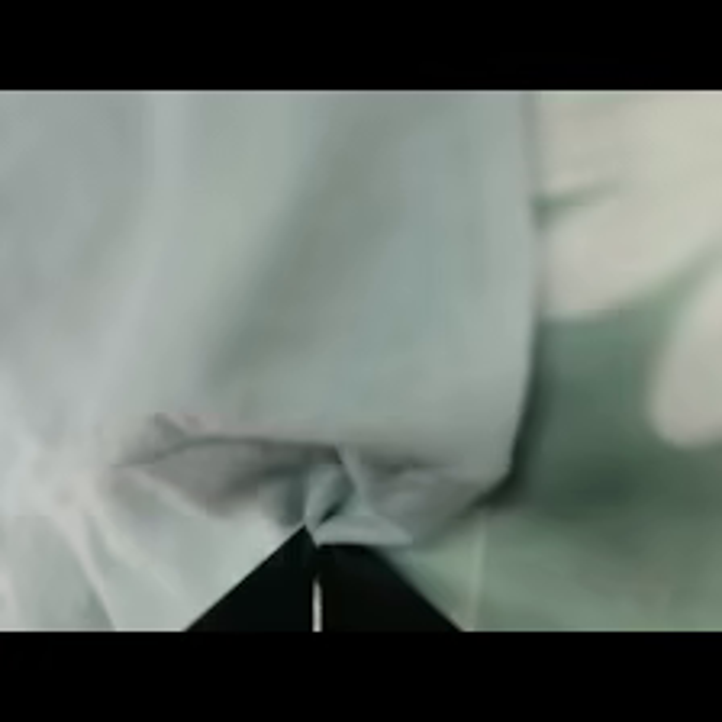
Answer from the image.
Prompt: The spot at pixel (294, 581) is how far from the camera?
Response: 15.4 cm

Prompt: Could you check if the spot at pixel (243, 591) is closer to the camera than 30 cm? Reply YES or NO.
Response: YES

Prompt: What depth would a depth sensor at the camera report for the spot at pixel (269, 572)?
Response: 15.8 cm

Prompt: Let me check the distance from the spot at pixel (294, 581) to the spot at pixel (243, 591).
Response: 1.2 cm

